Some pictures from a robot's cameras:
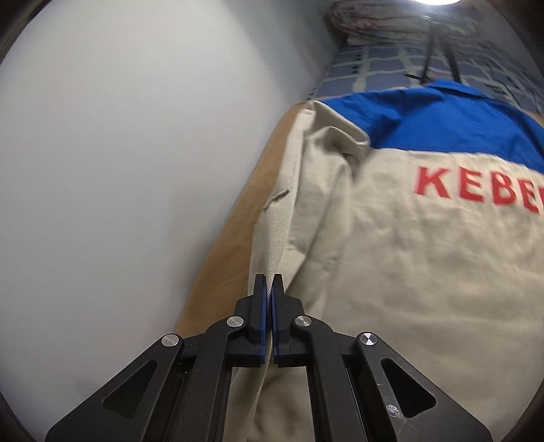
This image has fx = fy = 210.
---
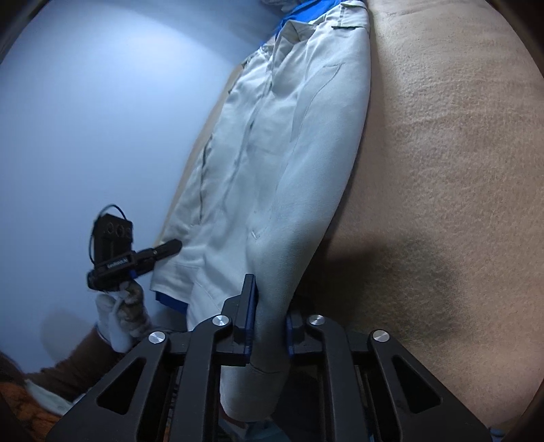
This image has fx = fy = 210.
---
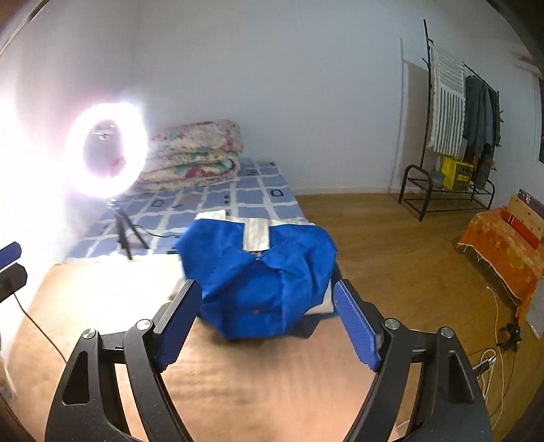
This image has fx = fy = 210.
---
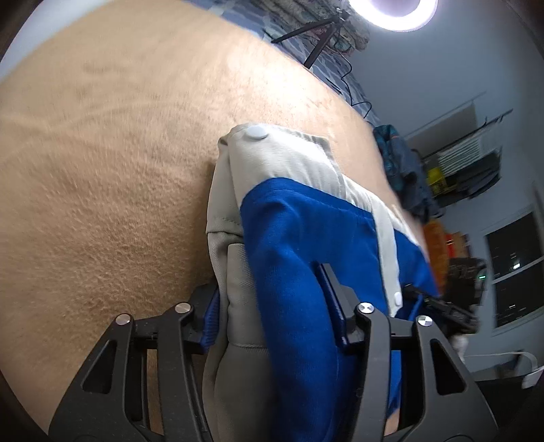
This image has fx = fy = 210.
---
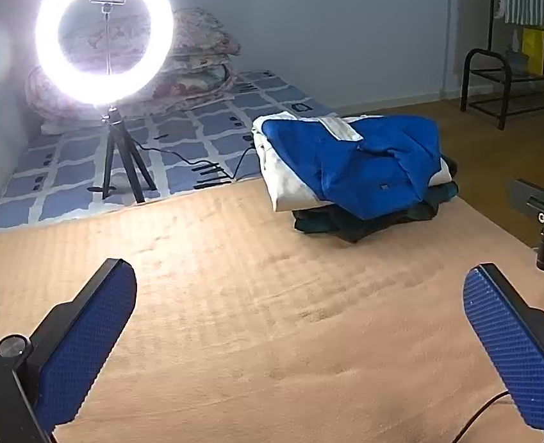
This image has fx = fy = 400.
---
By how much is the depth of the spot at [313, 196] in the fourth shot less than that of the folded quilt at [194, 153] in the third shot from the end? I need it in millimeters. 859
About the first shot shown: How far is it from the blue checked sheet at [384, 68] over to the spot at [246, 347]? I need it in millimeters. 737
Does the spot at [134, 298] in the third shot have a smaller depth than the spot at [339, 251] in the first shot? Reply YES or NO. NO
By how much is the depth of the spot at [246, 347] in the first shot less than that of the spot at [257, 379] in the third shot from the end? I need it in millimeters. 216
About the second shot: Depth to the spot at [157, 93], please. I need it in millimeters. 478
